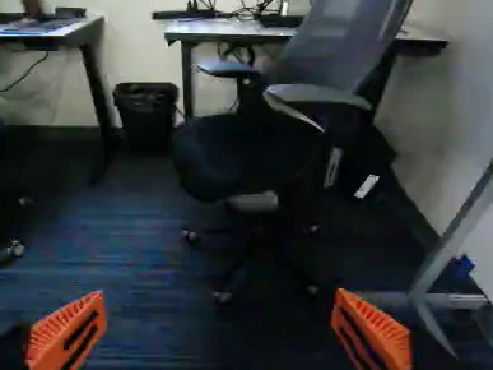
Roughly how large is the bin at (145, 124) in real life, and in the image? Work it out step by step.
Actual size ~ 43.3 cm
Opposite edges: (145, 83), (145, 153)
Size in pixels = 153 - 83 = 70 px
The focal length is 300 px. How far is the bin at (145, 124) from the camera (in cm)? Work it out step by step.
Depth = focal length * actual size / size in pixels = 300 * 43.3 / 70 = 185.6 cm
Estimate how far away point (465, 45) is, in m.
1.20
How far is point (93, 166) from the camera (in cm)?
192.7
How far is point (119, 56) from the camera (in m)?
1.86
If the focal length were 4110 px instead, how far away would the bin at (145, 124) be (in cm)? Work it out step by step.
Depth = focal length * actual size / size in pixels = 4110 * 43.3 / 70 = 2542.3 cm
